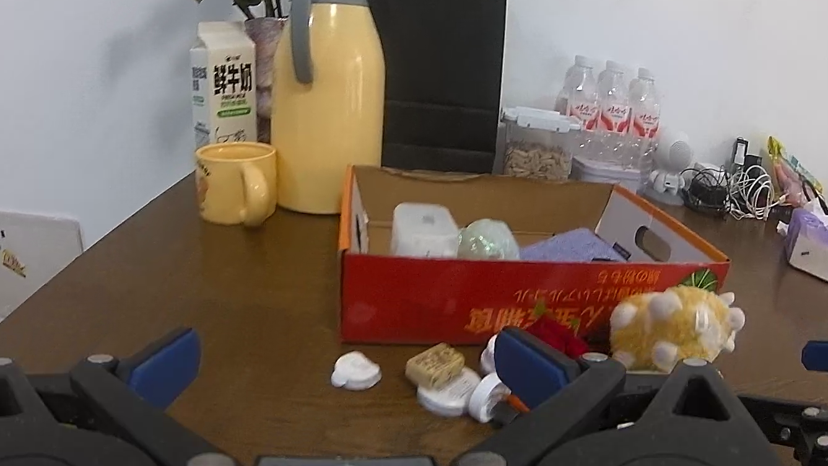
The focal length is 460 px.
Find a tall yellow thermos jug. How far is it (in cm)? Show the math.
Pixel: (328, 86)
Opposite edges: (274, 81), (384, 84)
Span in the image = √((384 − 274)² + (84 − 81)²) = 110 px
Physical span ≈ 13.2 cm
Distance from the camera = focal length × physical span ÷ span in the image = 460 × 13.2 ÷ 110 = 55.2 cm
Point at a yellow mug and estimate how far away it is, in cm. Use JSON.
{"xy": [235, 175], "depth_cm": 49.3}
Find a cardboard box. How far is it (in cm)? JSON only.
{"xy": [400, 301], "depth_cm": 30.0}
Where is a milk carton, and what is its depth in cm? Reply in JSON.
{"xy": [222, 58], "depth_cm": 57.9}
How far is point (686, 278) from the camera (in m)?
0.292
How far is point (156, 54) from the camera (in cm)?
76.5
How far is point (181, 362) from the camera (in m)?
0.121
